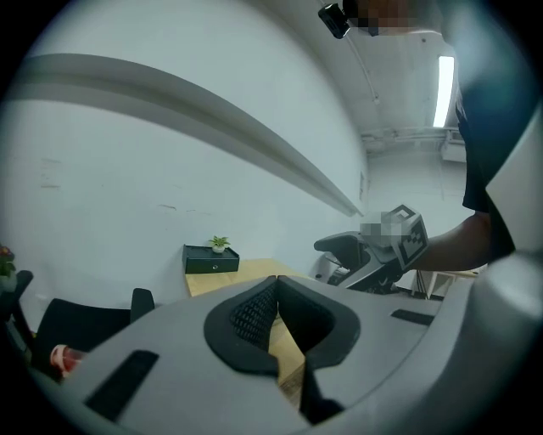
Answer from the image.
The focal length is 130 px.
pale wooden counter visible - Yes.
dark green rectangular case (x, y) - (210, 260)
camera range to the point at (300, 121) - 30.6 inches.
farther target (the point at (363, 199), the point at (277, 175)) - The point at (363, 199).
